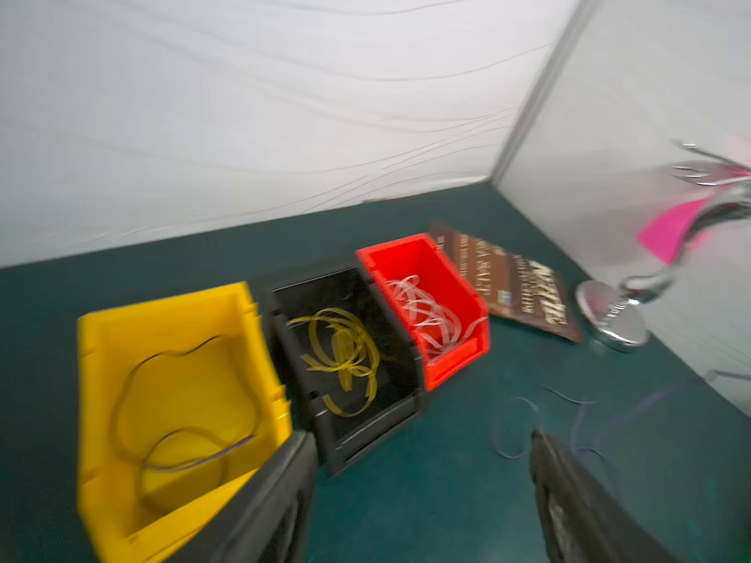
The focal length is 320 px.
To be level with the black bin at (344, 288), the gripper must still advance 28.9 centimeters.
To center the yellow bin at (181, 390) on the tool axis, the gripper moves 23.7 centimeters to the left and 15.0 centimeters down.
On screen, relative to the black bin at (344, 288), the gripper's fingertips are lower.
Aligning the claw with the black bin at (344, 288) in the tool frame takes 9.9 centimeters to the left and 11.1 centimeters down.
